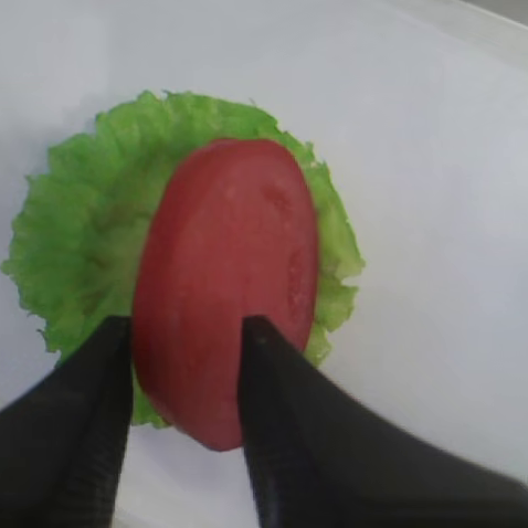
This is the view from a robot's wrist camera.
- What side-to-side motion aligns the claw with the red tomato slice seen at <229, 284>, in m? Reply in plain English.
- 0.009m to the right.
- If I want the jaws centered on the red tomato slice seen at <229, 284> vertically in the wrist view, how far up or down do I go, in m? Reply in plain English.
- A correction of 0.018m up.
